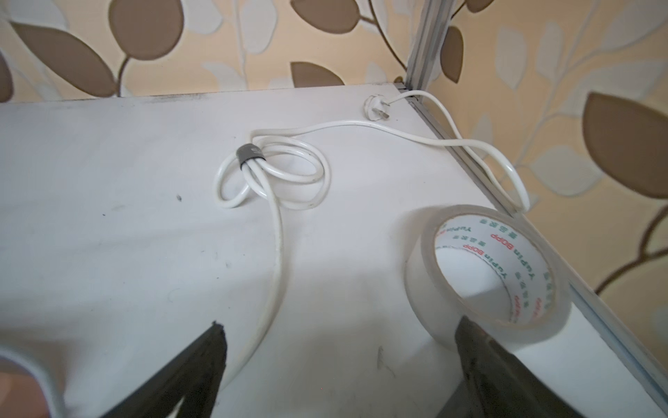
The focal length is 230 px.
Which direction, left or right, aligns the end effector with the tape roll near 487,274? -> Right.
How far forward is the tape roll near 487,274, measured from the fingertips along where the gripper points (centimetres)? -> Approx. 9.4 centimeters.
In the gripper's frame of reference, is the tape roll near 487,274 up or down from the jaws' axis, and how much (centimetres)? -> 5.2 centimeters down.
